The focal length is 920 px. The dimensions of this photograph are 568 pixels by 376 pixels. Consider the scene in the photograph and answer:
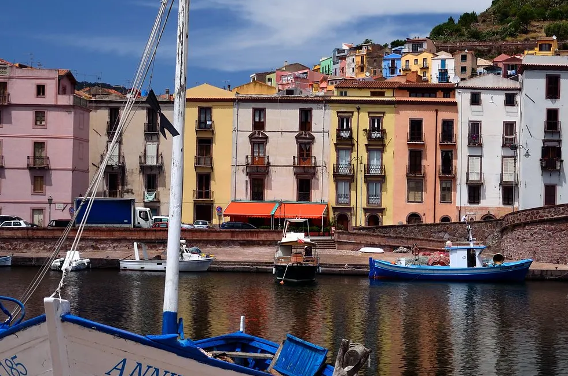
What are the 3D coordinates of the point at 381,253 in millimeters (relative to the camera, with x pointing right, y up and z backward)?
(6205, -4138, -58306)

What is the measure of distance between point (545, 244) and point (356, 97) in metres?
19.5

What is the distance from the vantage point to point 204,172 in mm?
68563

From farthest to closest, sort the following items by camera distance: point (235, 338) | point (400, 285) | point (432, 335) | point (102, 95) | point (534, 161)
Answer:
point (102, 95), point (534, 161), point (400, 285), point (432, 335), point (235, 338)

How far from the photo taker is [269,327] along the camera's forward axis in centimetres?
3059

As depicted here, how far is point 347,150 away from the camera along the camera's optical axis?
67.5m

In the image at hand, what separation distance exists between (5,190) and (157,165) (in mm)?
10654

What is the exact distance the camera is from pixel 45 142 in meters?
68.3

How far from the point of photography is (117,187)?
2723 inches

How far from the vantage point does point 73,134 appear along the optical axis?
68.3 meters

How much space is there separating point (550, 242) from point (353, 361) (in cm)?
4712

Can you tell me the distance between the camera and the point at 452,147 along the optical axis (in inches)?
2610

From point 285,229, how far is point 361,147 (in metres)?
10.0

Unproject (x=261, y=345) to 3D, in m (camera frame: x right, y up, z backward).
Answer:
(-0.29, -2.13, -12.51)

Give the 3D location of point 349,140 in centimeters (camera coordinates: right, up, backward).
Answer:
(477, 347, -6718)

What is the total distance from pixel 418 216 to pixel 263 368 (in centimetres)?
5632

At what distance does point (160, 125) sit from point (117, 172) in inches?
2357

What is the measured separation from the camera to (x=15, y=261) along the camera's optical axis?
189 feet

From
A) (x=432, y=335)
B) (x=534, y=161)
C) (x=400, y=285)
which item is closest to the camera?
(x=432, y=335)

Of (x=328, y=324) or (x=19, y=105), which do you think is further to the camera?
(x=19, y=105)

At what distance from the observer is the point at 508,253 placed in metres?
58.6

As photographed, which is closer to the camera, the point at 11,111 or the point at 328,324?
the point at 328,324

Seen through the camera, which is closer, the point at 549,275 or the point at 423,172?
the point at 549,275
